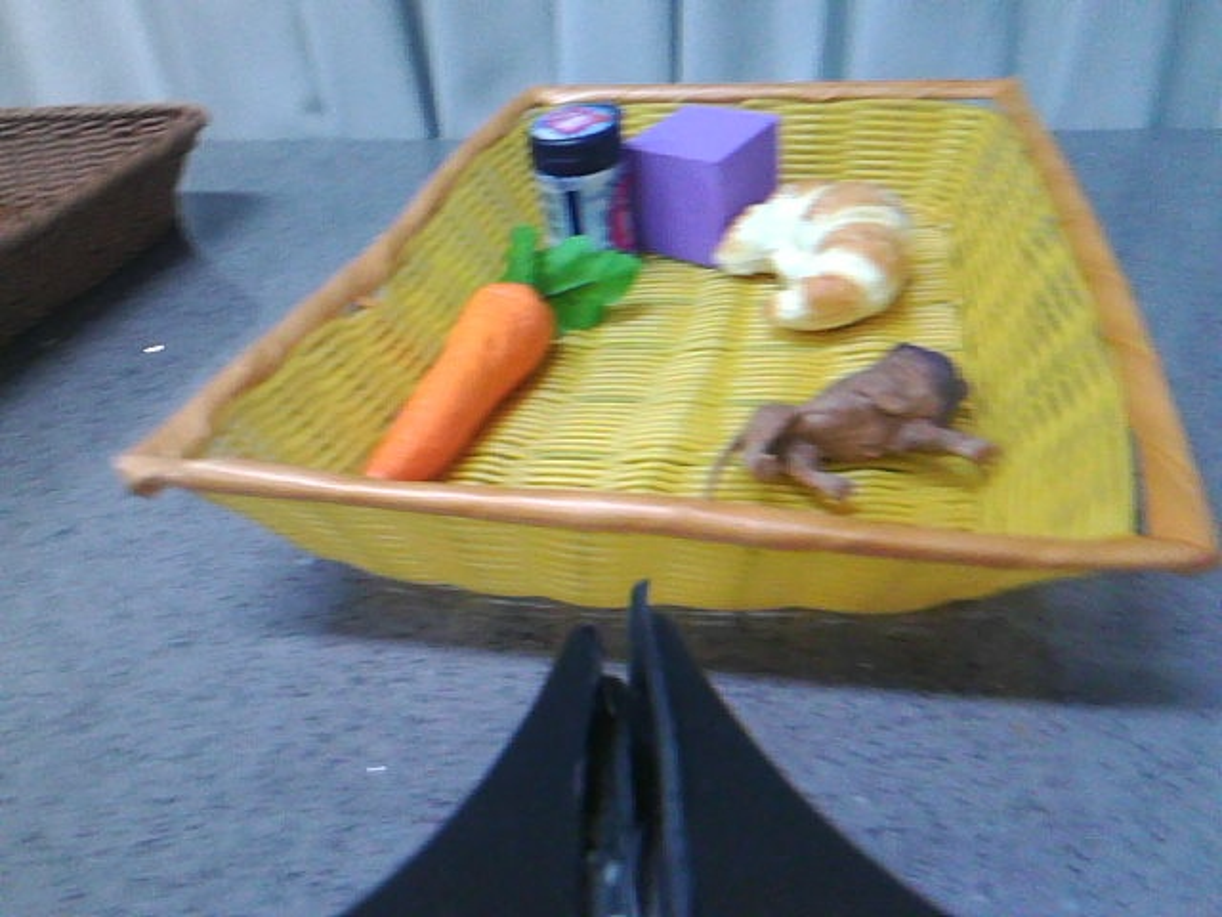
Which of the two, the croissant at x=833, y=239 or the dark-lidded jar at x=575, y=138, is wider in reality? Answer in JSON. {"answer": "croissant"}
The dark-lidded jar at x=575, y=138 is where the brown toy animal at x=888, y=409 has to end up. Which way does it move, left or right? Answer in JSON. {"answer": "left"}
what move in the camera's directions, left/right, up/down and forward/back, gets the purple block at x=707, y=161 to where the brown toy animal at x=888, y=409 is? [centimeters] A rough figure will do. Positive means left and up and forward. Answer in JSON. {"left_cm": -5, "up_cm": -12, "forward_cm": -13}
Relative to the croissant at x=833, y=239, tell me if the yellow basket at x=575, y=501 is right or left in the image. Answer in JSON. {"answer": "left"}
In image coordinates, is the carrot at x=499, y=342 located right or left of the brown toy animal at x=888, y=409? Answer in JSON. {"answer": "left"}
